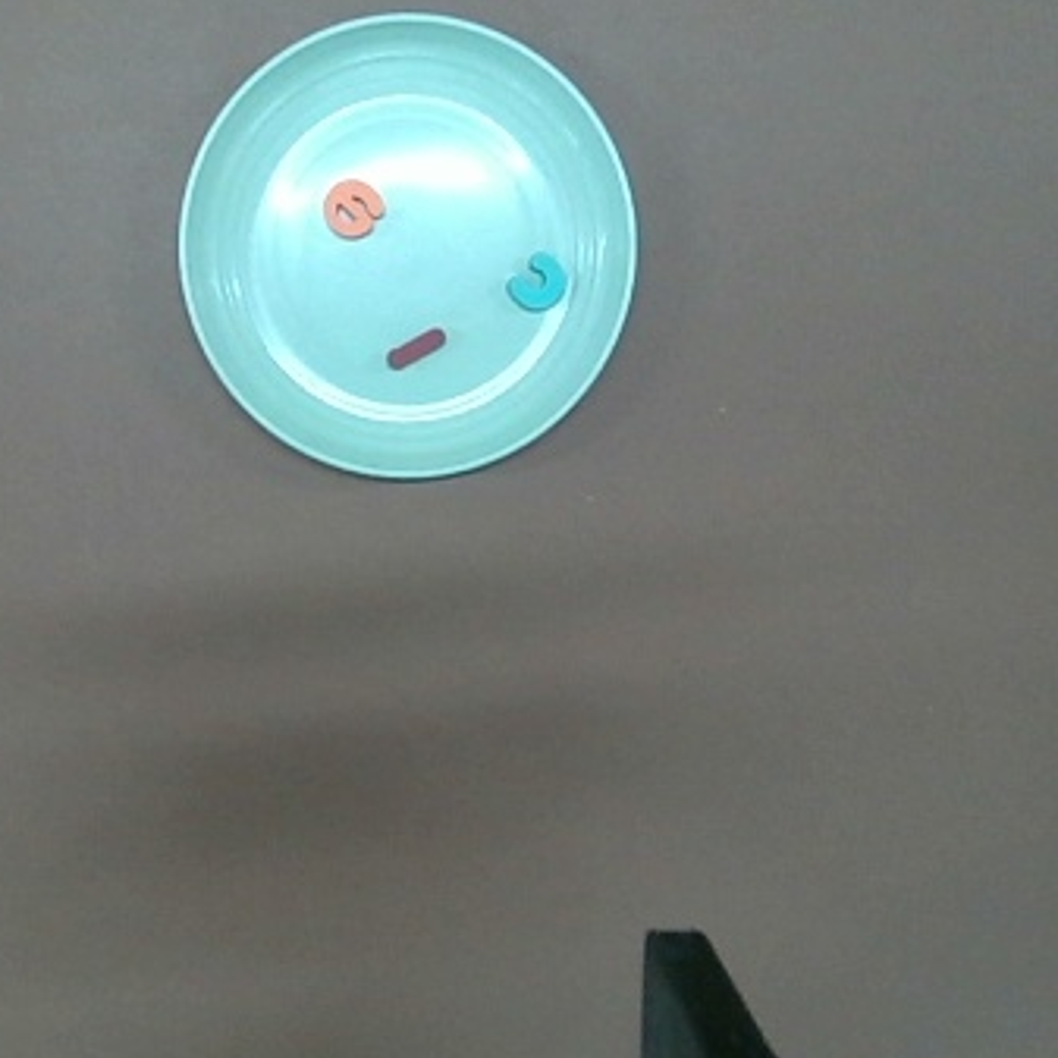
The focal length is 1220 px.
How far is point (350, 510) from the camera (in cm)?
56.7
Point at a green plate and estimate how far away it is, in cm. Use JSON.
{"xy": [491, 167], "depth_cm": 54.0}
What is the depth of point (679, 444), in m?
0.565
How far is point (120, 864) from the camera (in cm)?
59.0
